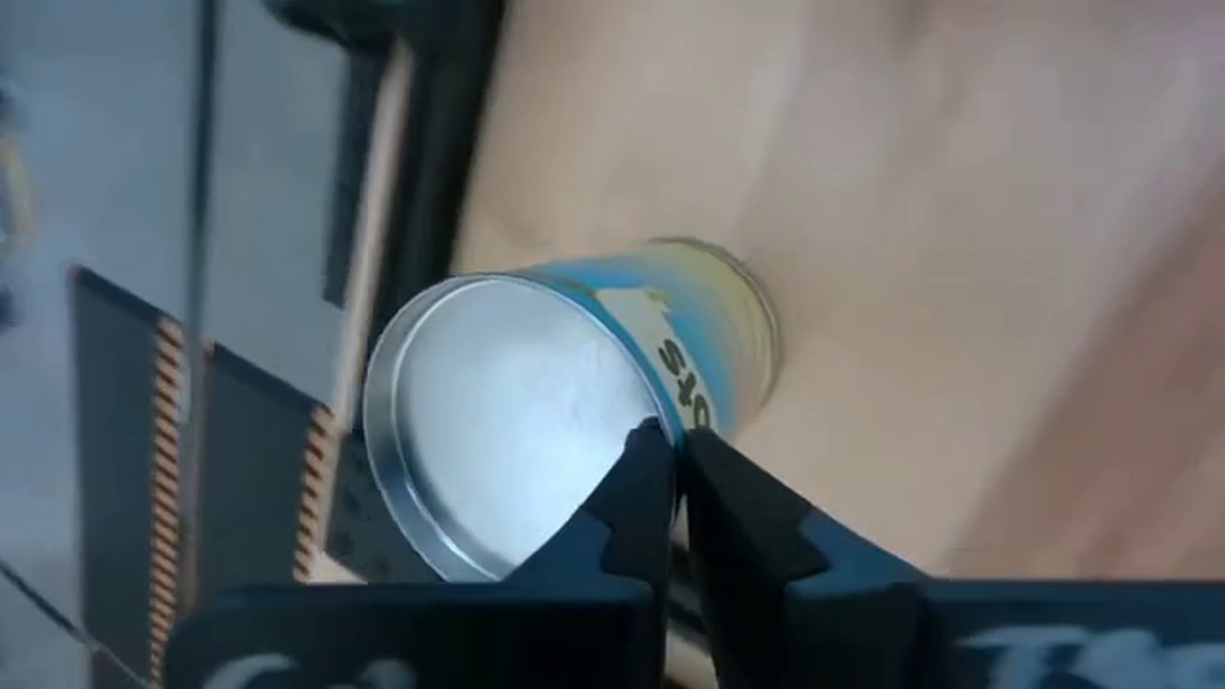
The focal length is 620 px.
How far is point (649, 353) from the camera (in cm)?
10.8
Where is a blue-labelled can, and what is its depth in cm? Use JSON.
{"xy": [533, 356], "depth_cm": 12.2}
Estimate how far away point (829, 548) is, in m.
0.064
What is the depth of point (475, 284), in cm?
12.1
